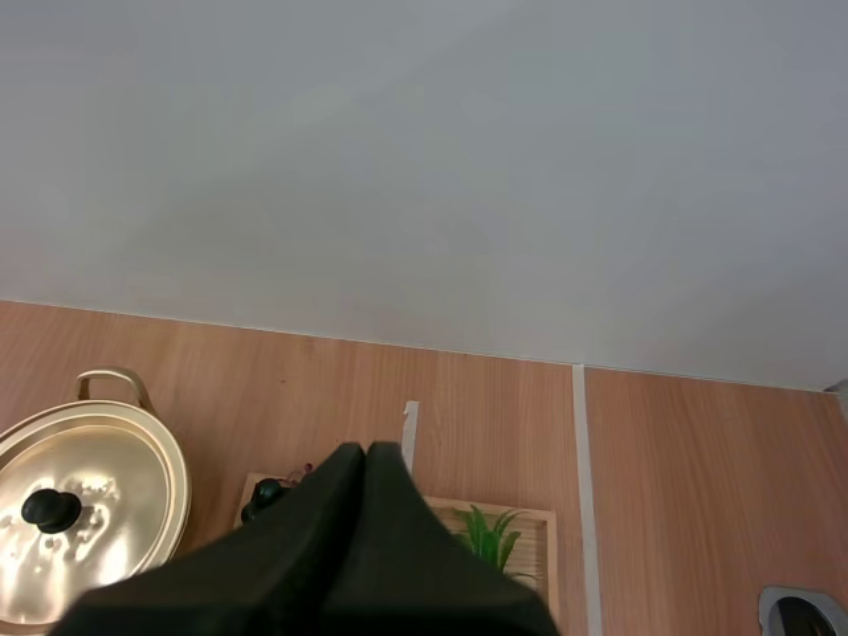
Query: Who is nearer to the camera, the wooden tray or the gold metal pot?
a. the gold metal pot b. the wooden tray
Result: a.
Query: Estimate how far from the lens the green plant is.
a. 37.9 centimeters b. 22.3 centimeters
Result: a.
